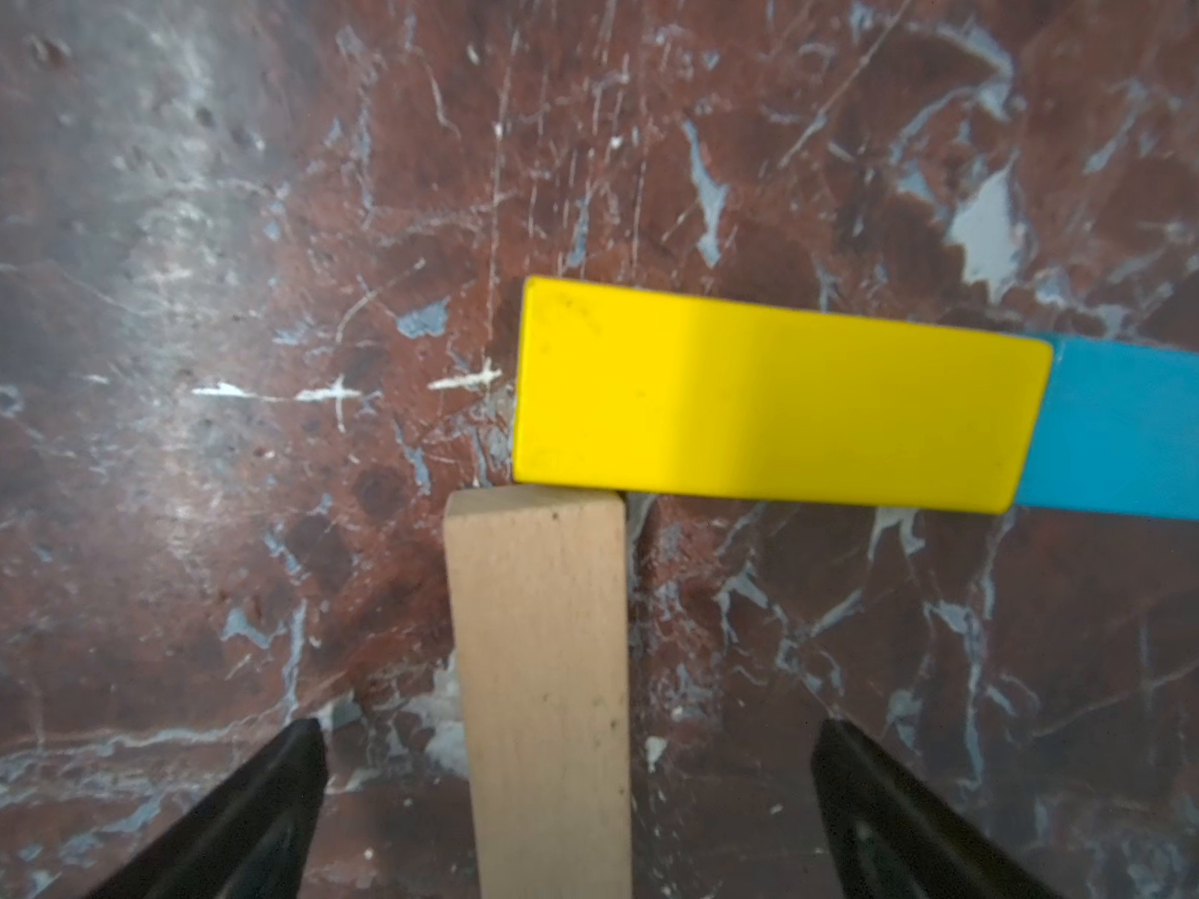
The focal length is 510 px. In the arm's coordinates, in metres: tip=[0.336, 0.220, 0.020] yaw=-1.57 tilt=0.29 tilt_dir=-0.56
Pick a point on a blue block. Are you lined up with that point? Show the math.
Blue block: pixel (1130, 404)
Where the gripper would land: (571, 739)
Gap right in the picture ~ 0.101 m
Gap up in the picture ~ 0.059 m
Picture right, in the arm's axes = (cos(yaw), sin(yaw)) = (cos(-1.57), sin(-1.57)) = (0.001, -1.000)
Picture up, in the arm's axes = (-sin(yaw), cos(yaw)) = (1.000, 0.001)
Move = gap right * picture right + gap up * picture up = 0.101 * (0.001, -1.000) + 0.059 * (1.000, 0.001) = (0.059, -0.101) m
Target = tip + move = (0.336, 0.220) + (0.059, -0.101) = (0.395, 0.119) m
Distance to move = sqrt(0.059**2 + (-0.101)**2) = 0.117 m
Lined up (within 0.02 m)? 0.117 >= 0.02, so no
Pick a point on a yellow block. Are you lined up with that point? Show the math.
Yellow block: pixel (675, 395)
Where the gripper would land: (571, 739)
Gap right in the picture ~ 0.016 m
Gap up in the picture ~ 0.061 m
Picture right, in the arm's axes = (cos(yaw), sin(yaw)) = (cos(-1.57), sin(-1.57)) = (0.001, -1.000)
Picture up, in the arm's axes = (-sin(yaw), cos(yaw)) = (1.000, 0.001)
Move = gap right * picture right + gap up * picture up = 0.016 * (0.001, -1.000) + 0.061 * (1.000, 0.001) = (0.061, -0.016) m
Target = tip + move = (0.336, 0.220) + (0.061, -0.016) = (0.397, 0.204) m
Distance to move = sqrt(0.061**2 + (-0.016)**2) = 0.063 m
Lined up (within 0.02 m)? 0.063 >= 0.02, so no
